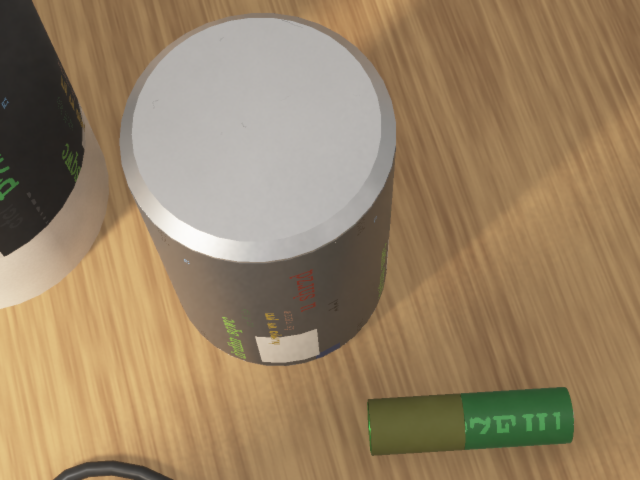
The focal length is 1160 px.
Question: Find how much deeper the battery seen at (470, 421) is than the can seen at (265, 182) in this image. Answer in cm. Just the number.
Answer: 6.9

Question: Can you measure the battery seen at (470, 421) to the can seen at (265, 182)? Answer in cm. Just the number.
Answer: 11.7

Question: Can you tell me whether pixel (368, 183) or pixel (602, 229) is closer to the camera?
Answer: pixel (368, 183)

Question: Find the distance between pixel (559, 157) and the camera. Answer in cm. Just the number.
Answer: 42.1

